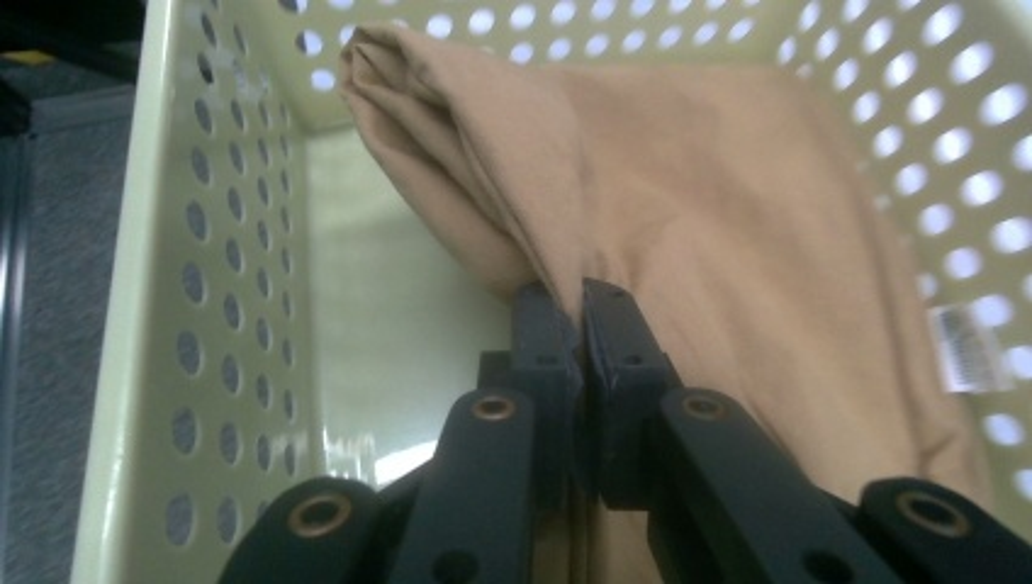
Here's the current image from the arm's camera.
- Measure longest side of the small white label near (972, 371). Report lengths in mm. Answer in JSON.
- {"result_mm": 24}
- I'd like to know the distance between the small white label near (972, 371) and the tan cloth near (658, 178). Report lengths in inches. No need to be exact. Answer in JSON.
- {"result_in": 4}
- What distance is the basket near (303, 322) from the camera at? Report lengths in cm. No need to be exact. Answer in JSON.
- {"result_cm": 17}
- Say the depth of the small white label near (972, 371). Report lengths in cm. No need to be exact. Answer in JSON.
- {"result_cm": 15}
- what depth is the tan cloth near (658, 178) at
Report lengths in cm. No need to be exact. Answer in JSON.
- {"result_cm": 17}
